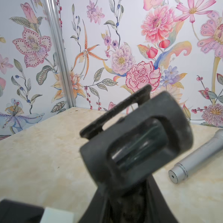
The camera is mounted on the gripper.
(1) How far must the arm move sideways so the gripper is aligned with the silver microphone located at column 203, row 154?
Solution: 17.7 cm to the right.
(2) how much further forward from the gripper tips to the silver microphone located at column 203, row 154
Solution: 15.3 cm.
